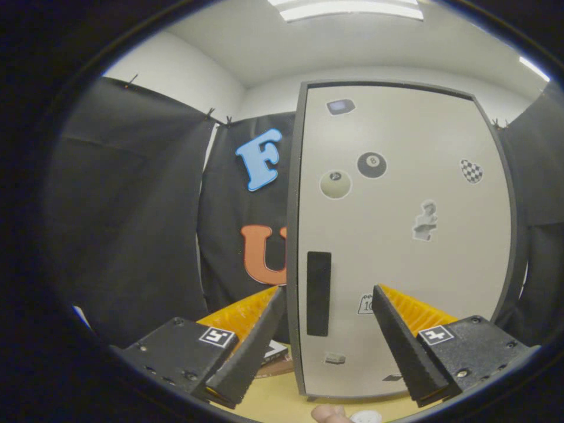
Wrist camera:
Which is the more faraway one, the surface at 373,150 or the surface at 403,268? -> surface at 373,150
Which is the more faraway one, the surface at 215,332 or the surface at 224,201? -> surface at 224,201
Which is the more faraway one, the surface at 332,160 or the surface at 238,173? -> surface at 238,173
